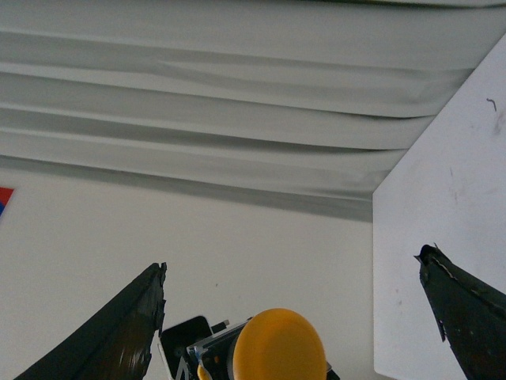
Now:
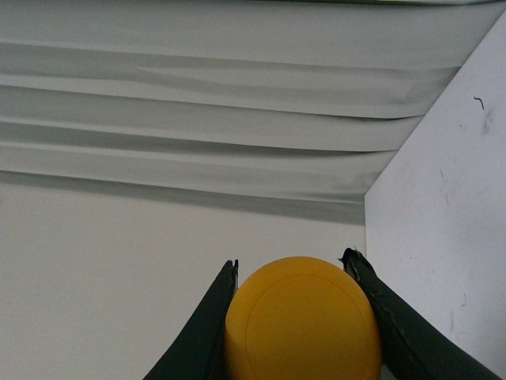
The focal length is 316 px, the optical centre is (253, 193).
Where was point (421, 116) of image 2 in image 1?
[433, 116]
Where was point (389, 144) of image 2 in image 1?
[399, 143]
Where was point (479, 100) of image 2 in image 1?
[492, 101]
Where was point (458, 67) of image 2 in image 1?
[472, 69]
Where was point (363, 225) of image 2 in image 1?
[370, 222]
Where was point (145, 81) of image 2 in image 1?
[164, 75]
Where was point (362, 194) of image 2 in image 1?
[371, 191]
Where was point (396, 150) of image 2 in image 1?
[406, 149]
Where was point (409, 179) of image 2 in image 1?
[418, 178]
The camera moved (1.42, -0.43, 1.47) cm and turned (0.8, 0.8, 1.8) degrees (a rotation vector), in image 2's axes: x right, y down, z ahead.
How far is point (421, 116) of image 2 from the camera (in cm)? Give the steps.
In image 1: (433, 116)
Lens distortion: small
With the camera's turn undone = (433, 116) rotated by (-0.8, -0.8, -1.8) degrees = (424, 116)
Parallax in x = 424 - 421 = 3 px, too small to triangulate
Depth ~ 59.1 cm
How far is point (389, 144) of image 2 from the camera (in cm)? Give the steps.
In image 1: (399, 143)
Lens distortion: small
With the camera's turn undone = (399, 143) rotated by (-0.8, -0.8, -1.8) degrees = (392, 143)
Parallax in x = 392 - 389 = 3 px, too small to triangulate
Depth ~ 66.8 cm
